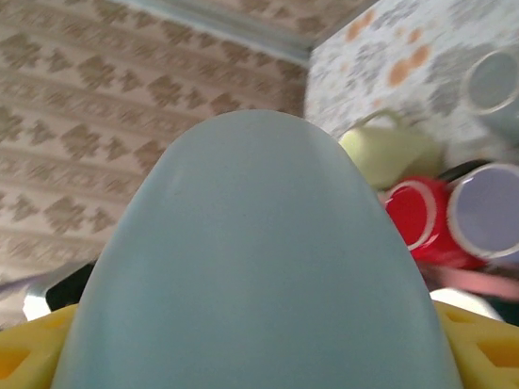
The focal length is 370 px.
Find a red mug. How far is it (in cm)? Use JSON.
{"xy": [416, 202], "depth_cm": 35.1}
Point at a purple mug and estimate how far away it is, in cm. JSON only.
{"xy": [497, 206], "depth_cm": 27.7}
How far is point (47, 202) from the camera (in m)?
0.67
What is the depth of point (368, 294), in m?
0.07
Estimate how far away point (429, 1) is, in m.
0.50
